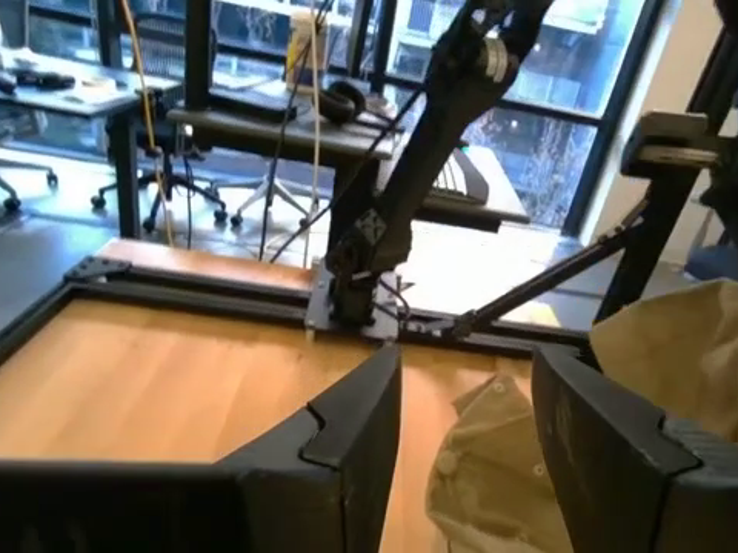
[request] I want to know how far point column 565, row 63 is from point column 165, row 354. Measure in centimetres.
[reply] 354.9cm
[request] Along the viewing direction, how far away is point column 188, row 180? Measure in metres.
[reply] 2.852m
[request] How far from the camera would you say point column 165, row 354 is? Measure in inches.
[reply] 24.0in
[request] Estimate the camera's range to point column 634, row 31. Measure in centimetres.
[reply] 318.8cm
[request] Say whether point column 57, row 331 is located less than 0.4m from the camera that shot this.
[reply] nope
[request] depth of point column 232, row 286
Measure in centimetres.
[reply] 73.5cm
